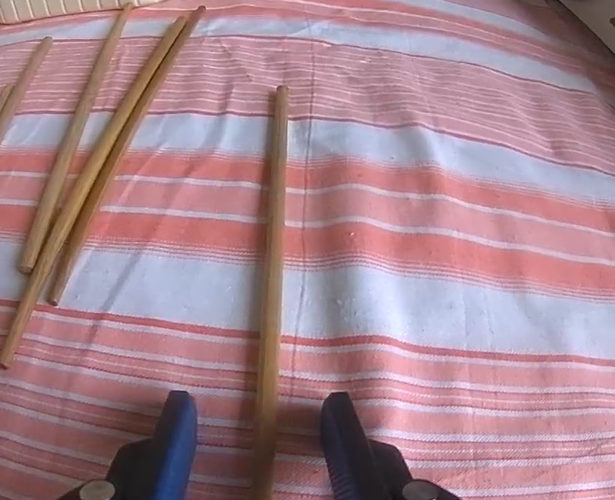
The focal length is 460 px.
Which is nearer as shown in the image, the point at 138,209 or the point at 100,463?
the point at 100,463

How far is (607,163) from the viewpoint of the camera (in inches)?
8.44

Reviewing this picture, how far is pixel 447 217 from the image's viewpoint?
173 millimetres

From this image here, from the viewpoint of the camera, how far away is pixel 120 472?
78 mm

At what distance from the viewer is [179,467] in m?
0.089

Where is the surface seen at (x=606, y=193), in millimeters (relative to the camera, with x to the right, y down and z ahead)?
(152, -30, 198)

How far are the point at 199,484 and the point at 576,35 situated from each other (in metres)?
0.449

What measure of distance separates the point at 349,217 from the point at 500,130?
0.108m

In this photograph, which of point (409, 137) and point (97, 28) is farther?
point (97, 28)

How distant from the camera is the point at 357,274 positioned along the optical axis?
15.4 centimetres

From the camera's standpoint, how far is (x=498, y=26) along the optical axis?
1.022 ft

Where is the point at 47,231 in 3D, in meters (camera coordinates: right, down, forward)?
(-0.097, -0.008, 0.154)

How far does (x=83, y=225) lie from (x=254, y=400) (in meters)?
0.091

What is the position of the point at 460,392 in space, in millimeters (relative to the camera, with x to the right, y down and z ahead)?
(47, 42, 131)

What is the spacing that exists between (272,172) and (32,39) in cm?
21.9

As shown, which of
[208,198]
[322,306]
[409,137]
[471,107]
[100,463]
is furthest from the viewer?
[471,107]

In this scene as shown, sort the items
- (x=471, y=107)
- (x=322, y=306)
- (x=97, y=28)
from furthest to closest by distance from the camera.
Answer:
(x=97, y=28)
(x=471, y=107)
(x=322, y=306)

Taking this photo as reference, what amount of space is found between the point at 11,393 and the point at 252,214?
0.104m

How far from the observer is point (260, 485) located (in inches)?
4.30

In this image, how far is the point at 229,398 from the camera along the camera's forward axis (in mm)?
124

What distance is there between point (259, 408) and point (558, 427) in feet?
0.315

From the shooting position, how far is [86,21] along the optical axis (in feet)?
0.889
